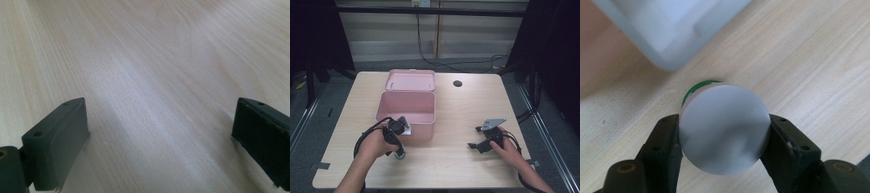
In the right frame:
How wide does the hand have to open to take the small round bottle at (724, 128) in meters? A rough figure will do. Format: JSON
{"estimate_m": 0.04}

